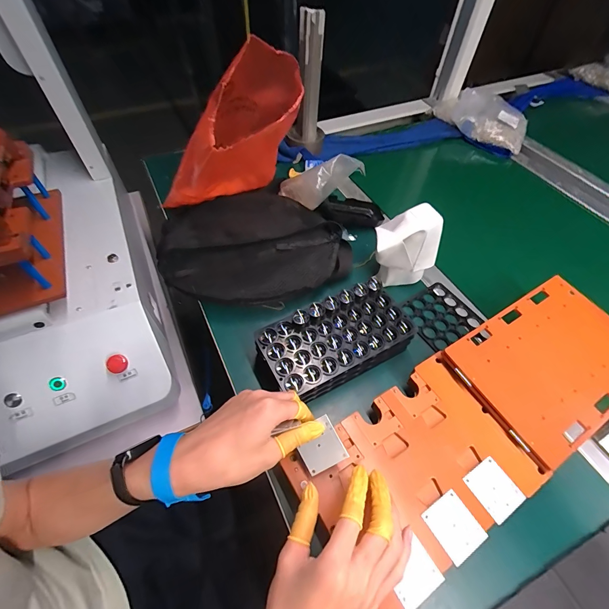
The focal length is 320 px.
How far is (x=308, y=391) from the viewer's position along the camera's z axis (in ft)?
1.243

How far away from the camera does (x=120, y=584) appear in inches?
16.78

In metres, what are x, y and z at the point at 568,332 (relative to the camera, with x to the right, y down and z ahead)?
(0.346, 0.037, 0.423)

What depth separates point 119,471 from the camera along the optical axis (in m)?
0.296

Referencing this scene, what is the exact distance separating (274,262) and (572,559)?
492 mm

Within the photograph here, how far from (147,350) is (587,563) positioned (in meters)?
0.609

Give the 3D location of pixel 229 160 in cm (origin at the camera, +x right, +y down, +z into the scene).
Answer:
(-10.5, -20.2, 45.2)

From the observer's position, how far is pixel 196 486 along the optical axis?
0.917 feet

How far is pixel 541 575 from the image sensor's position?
31.6cm

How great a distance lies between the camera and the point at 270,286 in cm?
51.1

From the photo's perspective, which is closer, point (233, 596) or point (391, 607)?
point (391, 607)

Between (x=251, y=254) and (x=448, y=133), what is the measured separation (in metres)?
0.659

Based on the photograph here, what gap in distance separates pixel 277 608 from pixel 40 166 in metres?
0.903

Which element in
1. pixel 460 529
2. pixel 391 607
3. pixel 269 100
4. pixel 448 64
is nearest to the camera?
pixel 391 607

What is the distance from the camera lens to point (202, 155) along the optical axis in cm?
44.1

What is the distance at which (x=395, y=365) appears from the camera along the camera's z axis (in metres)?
0.451

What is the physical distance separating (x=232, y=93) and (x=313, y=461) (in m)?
0.536

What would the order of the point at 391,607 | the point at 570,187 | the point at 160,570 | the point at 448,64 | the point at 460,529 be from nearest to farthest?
the point at 391,607, the point at 460,529, the point at 160,570, the point at 570,187, the point at 448,64

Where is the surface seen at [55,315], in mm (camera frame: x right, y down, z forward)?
(-378, 16, 490)

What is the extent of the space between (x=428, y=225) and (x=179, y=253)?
0.380 metres

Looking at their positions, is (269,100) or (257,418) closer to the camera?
(257,418)

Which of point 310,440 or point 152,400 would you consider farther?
point 152,400

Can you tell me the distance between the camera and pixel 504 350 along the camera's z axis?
40.7cm
